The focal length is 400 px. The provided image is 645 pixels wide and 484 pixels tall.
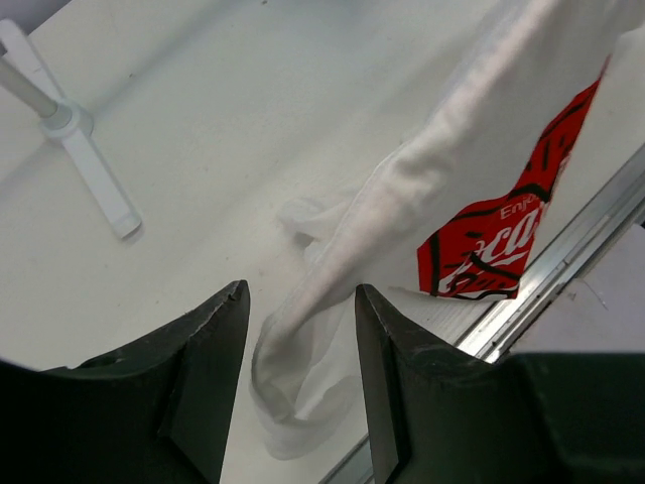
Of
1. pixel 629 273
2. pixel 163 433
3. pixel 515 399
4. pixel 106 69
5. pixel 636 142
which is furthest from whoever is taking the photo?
pixel 106 69

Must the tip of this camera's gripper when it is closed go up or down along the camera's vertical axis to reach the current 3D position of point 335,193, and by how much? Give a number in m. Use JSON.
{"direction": "up", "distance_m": 0.079}

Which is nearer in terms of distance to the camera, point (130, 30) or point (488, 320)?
point (488, 320)

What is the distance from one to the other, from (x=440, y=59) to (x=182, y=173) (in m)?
0.355

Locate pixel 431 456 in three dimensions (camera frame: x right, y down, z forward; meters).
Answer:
(0.018, 0.033, 0.061)

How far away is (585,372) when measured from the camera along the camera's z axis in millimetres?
33

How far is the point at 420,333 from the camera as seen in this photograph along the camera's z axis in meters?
0.095

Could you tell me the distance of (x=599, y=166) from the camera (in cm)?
44.8

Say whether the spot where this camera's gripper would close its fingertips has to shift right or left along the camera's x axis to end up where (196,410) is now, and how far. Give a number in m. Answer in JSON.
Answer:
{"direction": "left", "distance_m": 0.021}

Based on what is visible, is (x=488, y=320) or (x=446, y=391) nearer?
(x=446, y=391)

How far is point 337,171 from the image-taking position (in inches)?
18.73

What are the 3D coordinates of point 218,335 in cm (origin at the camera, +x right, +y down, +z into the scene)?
(-2.6, 2.4, 10.6)

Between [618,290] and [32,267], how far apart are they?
67.4 centimetres

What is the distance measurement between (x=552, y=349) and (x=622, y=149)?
0.808 feet

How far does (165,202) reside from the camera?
0.487m

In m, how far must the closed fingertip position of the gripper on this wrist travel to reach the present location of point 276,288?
0.305

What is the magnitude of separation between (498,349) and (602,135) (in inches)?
11.00

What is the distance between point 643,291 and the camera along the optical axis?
1.358 ft

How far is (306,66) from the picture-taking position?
51.1cm

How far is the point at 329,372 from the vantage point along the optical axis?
0.422 metres

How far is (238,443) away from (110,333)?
0.194 metres

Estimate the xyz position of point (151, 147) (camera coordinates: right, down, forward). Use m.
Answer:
(-0.209, -0.126, 0.505)

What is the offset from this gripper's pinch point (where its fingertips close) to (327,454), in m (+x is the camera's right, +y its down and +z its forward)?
(0.018, 0.199, 0.258)

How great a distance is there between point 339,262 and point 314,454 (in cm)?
32.5

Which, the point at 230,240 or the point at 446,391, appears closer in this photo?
the point at 446,391

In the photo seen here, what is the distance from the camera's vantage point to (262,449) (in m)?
0.415

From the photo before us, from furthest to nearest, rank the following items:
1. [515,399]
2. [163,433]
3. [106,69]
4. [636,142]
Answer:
[106,69]
[636,142]
[163,433]
[515,399]
